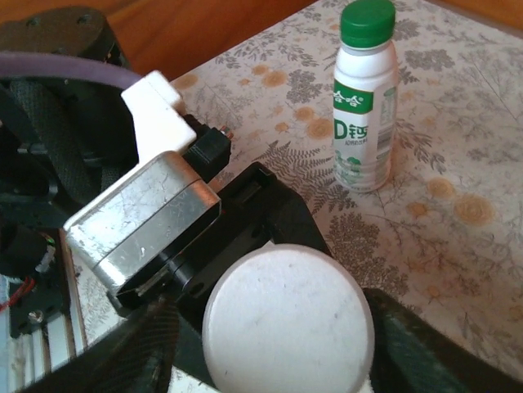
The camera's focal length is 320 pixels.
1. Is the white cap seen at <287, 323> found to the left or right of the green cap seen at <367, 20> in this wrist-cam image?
left
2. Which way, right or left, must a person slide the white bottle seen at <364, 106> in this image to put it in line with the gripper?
left
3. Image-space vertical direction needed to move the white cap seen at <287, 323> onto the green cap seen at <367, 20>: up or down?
up
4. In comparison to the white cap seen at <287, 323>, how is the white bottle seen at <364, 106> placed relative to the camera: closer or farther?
farther
